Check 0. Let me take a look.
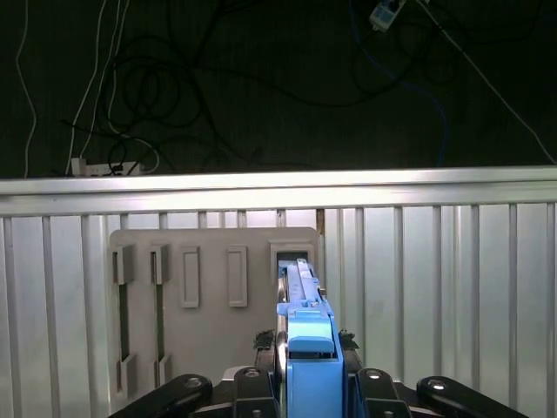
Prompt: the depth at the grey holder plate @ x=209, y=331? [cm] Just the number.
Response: 34.2

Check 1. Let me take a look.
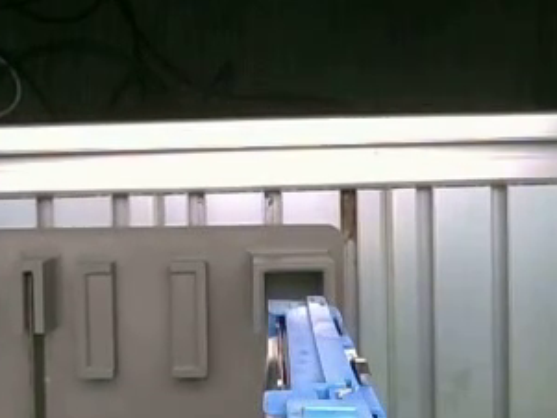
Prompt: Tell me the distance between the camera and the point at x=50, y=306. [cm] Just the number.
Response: 36.4

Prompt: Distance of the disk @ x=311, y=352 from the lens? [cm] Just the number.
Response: 19.4

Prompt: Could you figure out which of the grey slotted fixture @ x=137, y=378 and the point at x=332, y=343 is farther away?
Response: grey slotted fixture @ x=137, y=378

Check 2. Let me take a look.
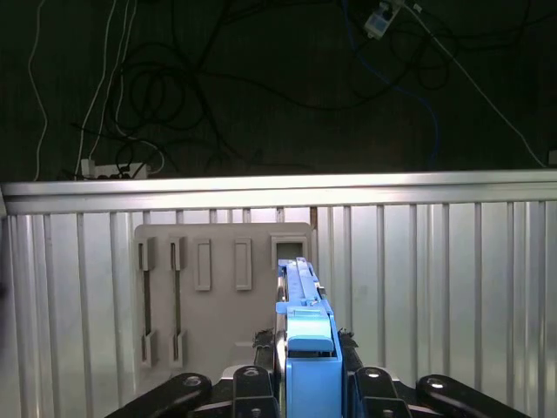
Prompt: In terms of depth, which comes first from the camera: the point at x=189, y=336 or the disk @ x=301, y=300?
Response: disk @ x=301, y=300

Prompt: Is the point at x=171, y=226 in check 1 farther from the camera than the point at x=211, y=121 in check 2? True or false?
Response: False

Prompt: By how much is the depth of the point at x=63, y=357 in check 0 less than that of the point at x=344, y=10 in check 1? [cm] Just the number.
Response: 86.3

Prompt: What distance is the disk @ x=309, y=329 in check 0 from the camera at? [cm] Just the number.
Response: 13.5

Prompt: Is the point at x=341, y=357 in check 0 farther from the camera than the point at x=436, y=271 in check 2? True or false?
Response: False

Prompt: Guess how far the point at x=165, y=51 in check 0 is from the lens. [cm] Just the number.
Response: 116.8

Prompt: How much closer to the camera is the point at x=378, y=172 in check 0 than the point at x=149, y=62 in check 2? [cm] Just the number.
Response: 88.0

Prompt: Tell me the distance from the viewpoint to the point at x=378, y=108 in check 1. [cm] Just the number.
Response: 122.5

